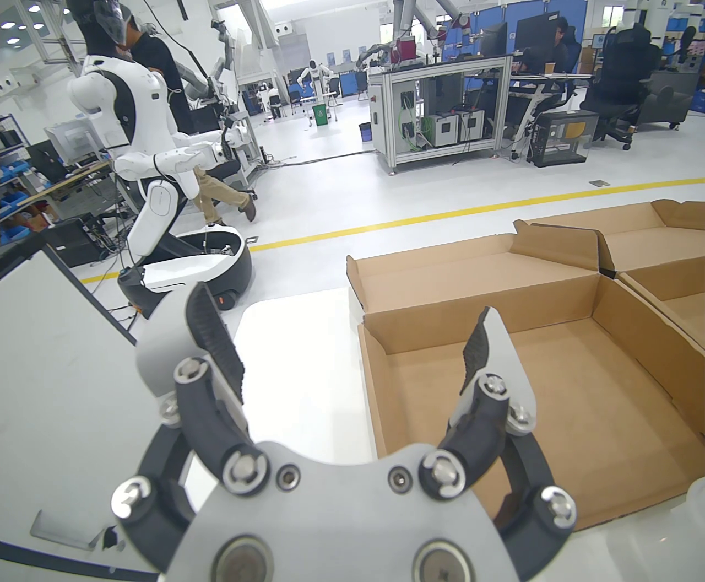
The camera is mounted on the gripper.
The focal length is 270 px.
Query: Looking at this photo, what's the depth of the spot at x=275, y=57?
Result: 518.7 cm
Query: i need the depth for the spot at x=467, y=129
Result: 254.9 cm
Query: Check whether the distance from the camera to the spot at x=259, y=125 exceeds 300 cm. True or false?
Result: true
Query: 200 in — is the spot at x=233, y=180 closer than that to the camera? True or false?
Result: true
